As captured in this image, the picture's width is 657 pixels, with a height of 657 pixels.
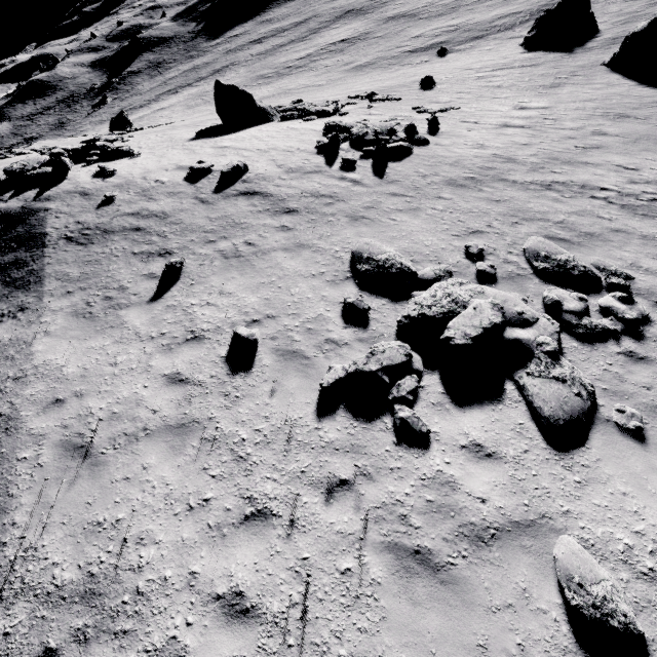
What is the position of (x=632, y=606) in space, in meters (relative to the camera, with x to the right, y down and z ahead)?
(3.88, 3.54, 4.19)

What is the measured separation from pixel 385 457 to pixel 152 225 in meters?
10.7

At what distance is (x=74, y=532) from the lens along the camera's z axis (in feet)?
16.5

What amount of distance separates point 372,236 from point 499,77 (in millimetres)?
22969

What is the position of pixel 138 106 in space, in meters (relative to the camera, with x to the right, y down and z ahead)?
(-41.77, -48.75, 72.06)

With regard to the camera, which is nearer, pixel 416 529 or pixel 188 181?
pixel 416 529

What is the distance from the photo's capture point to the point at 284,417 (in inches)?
241

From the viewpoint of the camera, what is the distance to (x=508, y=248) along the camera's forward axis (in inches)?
368

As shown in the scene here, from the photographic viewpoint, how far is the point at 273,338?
7398 mm

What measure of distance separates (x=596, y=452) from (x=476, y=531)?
2.65 metres

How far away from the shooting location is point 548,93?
19.1 m

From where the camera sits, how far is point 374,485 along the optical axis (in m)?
5.25

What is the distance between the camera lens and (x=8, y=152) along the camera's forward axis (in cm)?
2264

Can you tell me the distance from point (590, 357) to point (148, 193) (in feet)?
49.6

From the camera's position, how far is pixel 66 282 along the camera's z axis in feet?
31.6

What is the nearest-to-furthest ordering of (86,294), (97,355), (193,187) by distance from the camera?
(97,355), (86,294), (193,187)

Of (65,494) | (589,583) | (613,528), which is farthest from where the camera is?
(65,494)

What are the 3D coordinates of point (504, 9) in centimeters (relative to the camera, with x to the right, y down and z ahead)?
(2043, -3699, 3812)

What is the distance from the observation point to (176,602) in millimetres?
4395

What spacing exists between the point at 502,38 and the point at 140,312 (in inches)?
1661

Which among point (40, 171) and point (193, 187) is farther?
point (40, 171)

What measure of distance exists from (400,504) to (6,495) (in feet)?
21.3
